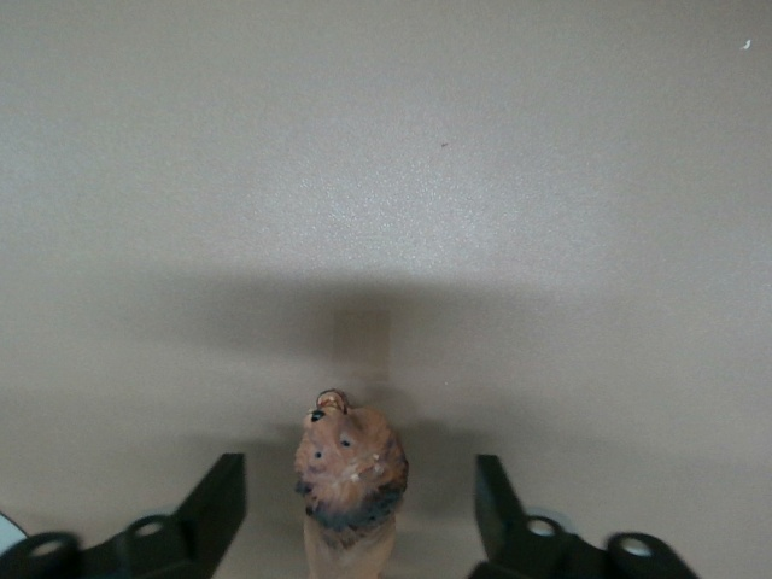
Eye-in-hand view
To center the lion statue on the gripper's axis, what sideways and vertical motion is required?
Left: 0.0 cm / up: 1.9 cm.
